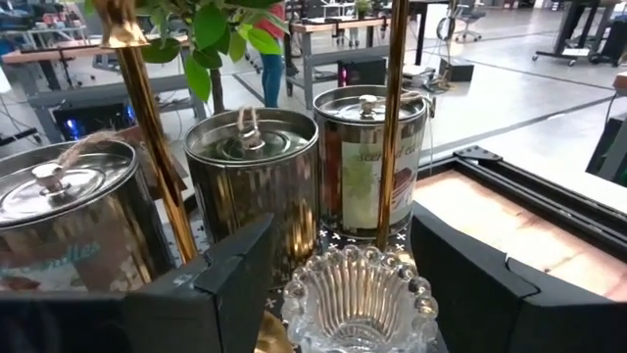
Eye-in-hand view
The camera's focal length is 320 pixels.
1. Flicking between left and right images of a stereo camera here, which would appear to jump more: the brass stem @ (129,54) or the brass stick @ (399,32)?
The brass stem
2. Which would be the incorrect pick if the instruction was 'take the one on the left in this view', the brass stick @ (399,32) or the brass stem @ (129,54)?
The brass stick
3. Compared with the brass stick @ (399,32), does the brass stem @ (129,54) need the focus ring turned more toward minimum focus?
Yes
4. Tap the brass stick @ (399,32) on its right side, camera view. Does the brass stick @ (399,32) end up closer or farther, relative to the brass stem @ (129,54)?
Closer
